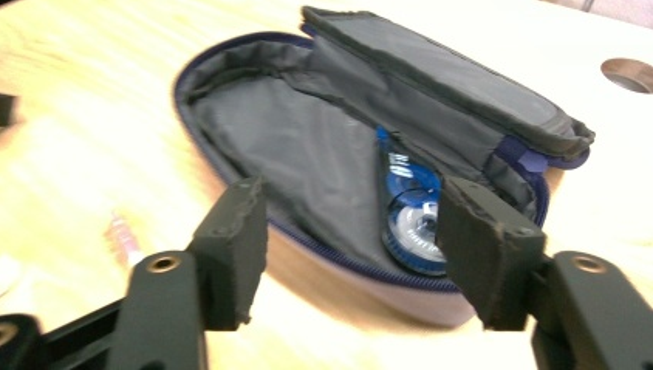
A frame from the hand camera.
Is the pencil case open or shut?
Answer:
The pencil case is open.
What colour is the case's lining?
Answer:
Dark grey
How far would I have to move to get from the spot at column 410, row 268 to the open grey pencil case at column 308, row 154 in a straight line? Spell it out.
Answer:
Ten centimetres.
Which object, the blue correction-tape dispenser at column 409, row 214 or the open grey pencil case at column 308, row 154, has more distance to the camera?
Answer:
The open grey pencil case.
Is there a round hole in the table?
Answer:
Yes, there is a round hole in the table.
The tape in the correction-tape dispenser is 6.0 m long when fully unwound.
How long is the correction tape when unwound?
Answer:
6.0 m
